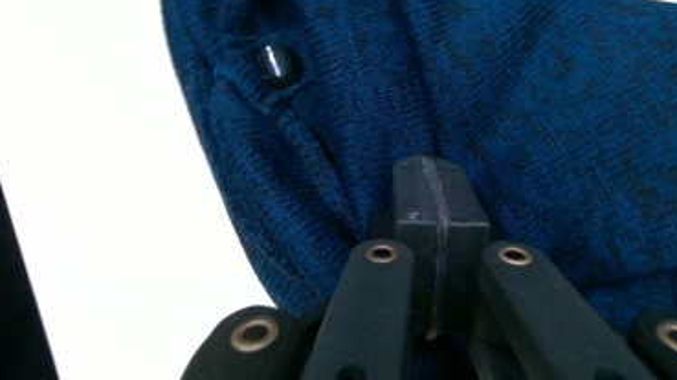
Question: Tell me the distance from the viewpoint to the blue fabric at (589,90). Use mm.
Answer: ~102 mm

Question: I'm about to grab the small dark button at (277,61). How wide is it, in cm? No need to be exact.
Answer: ~1 cm

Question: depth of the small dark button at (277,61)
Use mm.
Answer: ~119 mm

